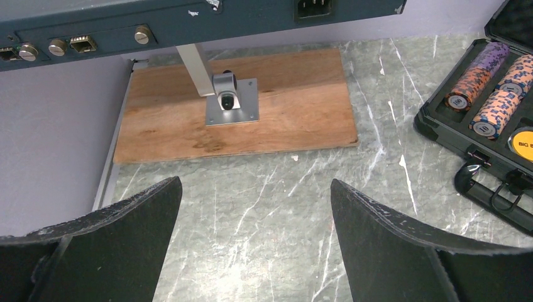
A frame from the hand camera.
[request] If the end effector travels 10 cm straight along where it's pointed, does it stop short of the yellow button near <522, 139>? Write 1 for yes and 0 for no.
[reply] 1
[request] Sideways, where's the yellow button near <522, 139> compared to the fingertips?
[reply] Right 37.5 cm
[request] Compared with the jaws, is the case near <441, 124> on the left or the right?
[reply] Right
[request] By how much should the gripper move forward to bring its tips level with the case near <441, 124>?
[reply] 21.8 cm
